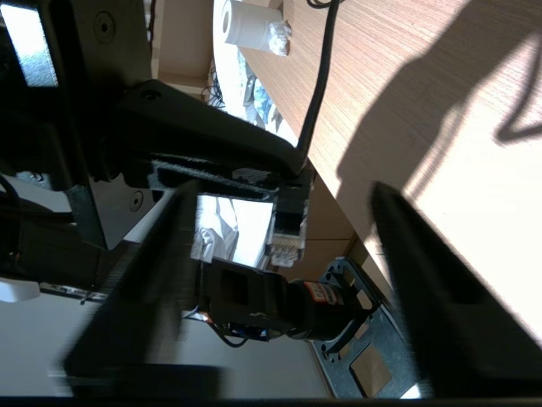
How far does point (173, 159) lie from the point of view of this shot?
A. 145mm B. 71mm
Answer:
A
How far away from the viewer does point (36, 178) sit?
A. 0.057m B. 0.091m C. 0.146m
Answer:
C
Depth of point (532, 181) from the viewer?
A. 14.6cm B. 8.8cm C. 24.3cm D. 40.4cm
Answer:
C
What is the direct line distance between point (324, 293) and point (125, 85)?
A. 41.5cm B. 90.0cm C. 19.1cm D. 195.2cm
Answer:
A
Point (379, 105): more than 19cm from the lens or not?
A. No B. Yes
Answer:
B
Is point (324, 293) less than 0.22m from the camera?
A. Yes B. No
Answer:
B
